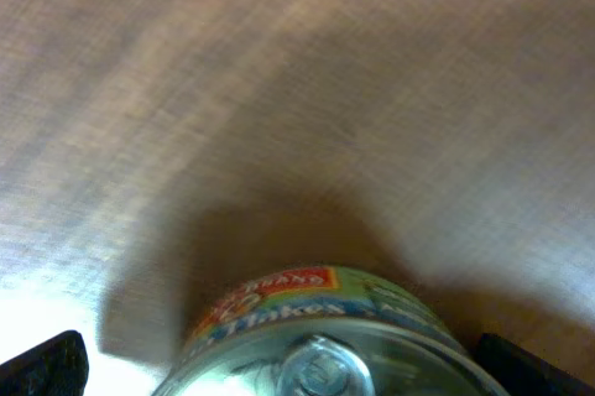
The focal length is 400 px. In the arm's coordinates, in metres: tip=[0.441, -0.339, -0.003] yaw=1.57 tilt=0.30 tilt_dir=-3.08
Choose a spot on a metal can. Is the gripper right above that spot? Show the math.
Metal can: pixel (321, 349)
Going straight down, the gripper lands at: (278, 351)
Error right in the image ≈ 0.008 m
Error up in the image ≈ 0.013 m
Image right, in the arm's axes = (cos(yaw), sin(yaw)) = (cos(1.57), sin(1.57)) = (0.001, 1.000)
Image up, in the arm's axes = (-sin(yaw), cos(yaw)) = (-1.000, 0.001)
Move = error right * image right + error up * image up = 0.008 * (0.001, 1.000) + 0.013 * (-1.000, 0.001) = (-0.013, 0.008) m
Target = tip + move = (0.441, -0.339) + (-0.013, 0.008) = (0.428, -0.331) m
Length of the move = sqrt((-0.013)^2 + 0.008^2) = 0.015 m
Lined up (within 0.02 m)? 0.015 < 0.02, so yes
